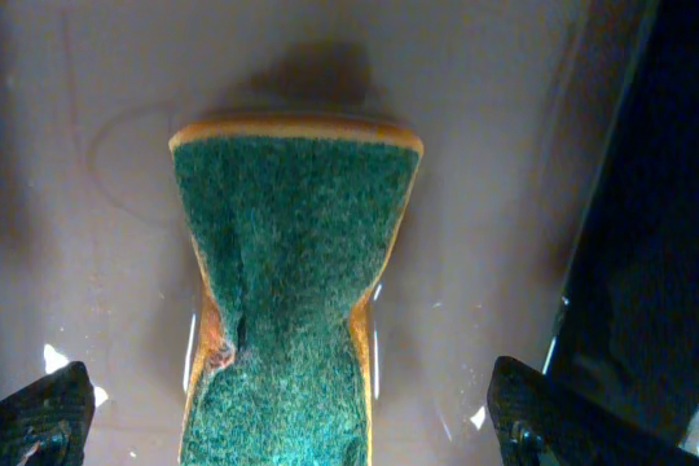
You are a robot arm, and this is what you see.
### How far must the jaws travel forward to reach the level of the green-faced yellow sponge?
0.014 m

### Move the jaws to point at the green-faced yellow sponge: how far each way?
0.001 m to the right; 0.043 m up

